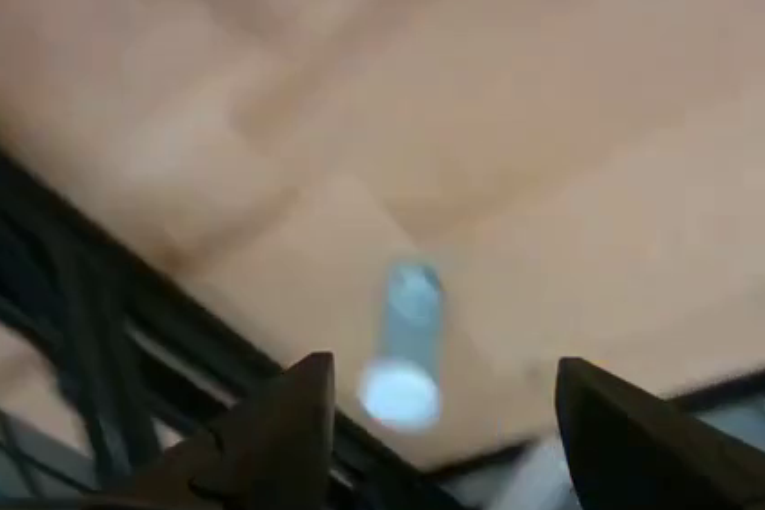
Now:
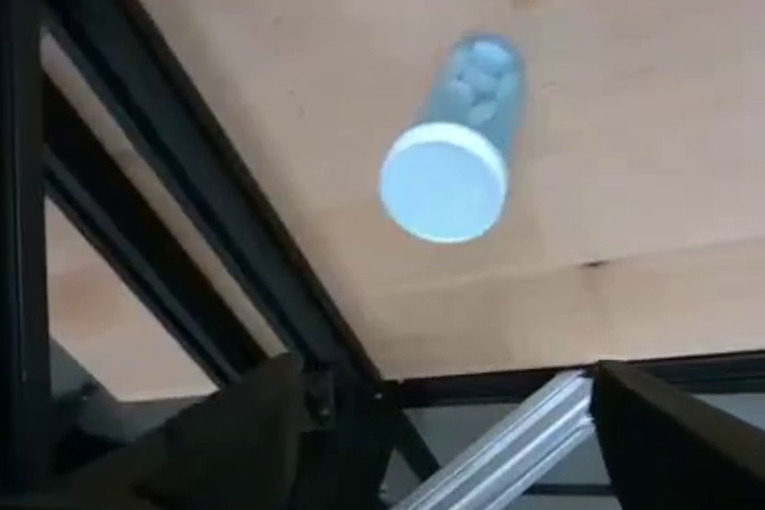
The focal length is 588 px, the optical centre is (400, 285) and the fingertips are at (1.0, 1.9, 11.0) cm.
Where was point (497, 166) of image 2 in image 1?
[426, 385]
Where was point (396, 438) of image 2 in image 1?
[434, 508]
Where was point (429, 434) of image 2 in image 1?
[459, 495]
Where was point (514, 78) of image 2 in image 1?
[431, 290]
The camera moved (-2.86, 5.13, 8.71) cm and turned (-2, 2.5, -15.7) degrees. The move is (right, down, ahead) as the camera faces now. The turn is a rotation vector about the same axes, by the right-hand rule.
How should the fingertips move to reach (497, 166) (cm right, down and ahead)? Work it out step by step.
In image 1: (426, 385)
Lens distortion: small
Corrected for the turn = (426, 385) rotated by (2, -2.5, 15.7) degrees = (375, 364)
Shift in y = 364 - 166 = 198 px
Pixels from centre = 364 - 285 = 79 px
Depth = (focal length * move down - pixels from centre * move ahead) / shift = (588 * 5.13 - 79 * 8.71) / 198 = (3016.44 - 688.09) / 198 = 2328.35 / 198 = 11.8 cm
Right of the camera = (x - centre x) * depth / focal length = (497 - 400) * 11.8 / 588 = 1.9 cm
Down from the camera = (y - centre y) * depth / focal length = (166 - 285) * 11.8 / 588 = -2.4 cm
From the fingertips = (right, down, depth) - fingertips = (1.9, -2.4, 11.8) - (1.0, 1.9, 11.0) = (0.9, -4.3, 0.8) cm
Between the fingers? no
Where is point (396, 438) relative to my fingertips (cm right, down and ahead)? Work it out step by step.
In image 1: (434, 508)
Lens distortion: small
Corrected for the turn = (434, 508) rotated by (2, -2.5, 15.7) degrees = (350, 483)
Shift in x = 350 - 396 = -46 px
Pixels from centre = 350 - 400 = -50 px
Depth = (focal length * move right - pixels from centre * move ahead) / shift = (588 * (-2.86) - (-50) * 8.71) / (-46) = (-1681.68 - (-435.5)) / (-46) = -1246.18 / (-46) = 27.1 cm
Right of the camera = (x - centre x) * depth / focal length = (396 - 400) * 27.1 / 588 = -0.2 cm
Down from the camera = (y - centre y) * depth / focal length = (438 - 285) * 27.1 / 588 = 7.1 cm
From the fingertips = (right, down, depth) - fingertips = (-0.2, 7.1, 27.1) - (1.0, 1.9, 11.0) = (-1.2, 5.2, 16.1) cm
Between the fingers? no
